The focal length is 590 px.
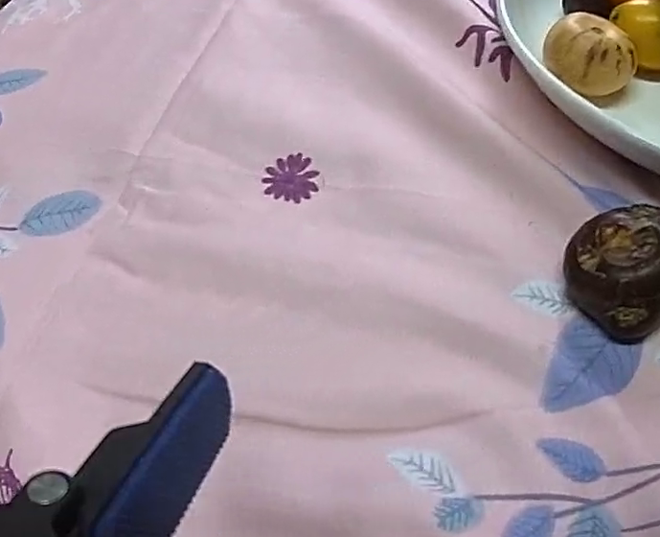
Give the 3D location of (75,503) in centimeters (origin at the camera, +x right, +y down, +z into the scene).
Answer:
(-3.9, 3.5, 7.7)

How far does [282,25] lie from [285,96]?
7.1cm

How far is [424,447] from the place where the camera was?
0.566 feet

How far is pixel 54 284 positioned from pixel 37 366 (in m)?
0.038

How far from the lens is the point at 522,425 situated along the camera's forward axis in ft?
0.560

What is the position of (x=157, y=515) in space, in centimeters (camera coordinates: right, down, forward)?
(-3.0, 4.0, 8.9)

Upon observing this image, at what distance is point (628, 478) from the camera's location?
153 mm

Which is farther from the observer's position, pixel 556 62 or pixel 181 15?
pixel 181 15

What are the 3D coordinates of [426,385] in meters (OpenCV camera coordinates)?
(0.030, 0.038, 0.185)

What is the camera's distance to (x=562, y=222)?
21.8 cm

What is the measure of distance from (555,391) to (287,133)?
0.165m

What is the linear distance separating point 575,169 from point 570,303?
0.068 m

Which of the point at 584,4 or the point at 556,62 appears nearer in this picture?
the point at 556,62

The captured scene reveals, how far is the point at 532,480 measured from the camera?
0.160 m

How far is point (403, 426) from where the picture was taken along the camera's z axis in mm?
178

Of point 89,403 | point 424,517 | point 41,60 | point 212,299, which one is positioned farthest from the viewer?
point 41,60

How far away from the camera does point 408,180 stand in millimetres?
243

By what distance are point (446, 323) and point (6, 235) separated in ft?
0.660

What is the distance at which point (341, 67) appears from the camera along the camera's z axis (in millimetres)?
295

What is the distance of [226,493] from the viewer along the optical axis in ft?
0.563

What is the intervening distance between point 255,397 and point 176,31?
0.809 ft

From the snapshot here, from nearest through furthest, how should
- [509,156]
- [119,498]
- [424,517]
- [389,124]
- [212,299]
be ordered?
[119,498] < [424,517] < [212,299] < [509,156] < [389,124]

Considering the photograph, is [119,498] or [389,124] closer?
[119,498]
